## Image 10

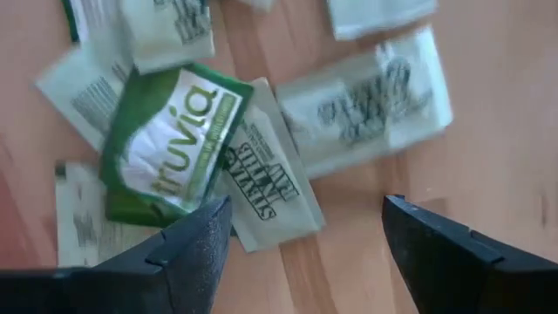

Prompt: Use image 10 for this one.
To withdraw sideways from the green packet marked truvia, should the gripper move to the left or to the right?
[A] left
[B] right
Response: [B]

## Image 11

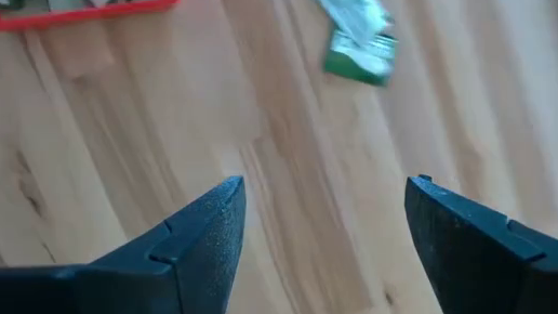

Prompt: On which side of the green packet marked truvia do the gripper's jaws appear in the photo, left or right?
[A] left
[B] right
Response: [A]

